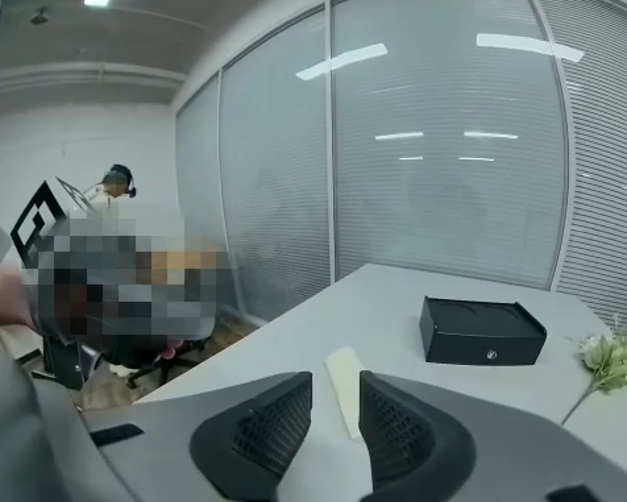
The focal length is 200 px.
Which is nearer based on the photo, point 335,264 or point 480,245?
point 480,245

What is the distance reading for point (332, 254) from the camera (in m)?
1.167

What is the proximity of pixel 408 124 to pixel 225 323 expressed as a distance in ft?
7.856

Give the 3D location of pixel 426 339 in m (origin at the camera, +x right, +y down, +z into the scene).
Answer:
(0.231, 0.179, 0.348)

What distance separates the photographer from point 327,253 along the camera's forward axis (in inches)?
47.55

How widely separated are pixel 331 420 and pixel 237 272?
1785 mm

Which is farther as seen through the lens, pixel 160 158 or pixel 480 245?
pixel 160 158

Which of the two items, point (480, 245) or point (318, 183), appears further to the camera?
point (318, 183)

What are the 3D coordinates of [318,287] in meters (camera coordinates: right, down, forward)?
(0.029, 0.244, 1.308)

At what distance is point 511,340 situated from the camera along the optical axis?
0.801 feet

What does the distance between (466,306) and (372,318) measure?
242mm

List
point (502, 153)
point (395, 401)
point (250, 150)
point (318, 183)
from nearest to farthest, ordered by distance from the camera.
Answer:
point (395, 401) → point (502, 153) → point (318, 183) → point (250, 150)

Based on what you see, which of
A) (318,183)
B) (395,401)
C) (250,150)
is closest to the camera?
(395,401)

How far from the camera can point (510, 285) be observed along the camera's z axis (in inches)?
23.77

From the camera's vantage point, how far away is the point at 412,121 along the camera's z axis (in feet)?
2.574

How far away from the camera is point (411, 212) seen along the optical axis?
2.847 ft

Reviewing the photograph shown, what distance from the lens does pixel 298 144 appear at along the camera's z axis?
1179 mm

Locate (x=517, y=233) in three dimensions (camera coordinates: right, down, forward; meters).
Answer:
(0.839, -0.097, 0.598)

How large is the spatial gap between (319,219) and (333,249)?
0.671 ft

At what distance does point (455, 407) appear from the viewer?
2.02 inches

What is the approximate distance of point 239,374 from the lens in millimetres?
331

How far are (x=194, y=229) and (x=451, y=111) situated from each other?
8.417 feet

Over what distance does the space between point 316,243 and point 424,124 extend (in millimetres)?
858
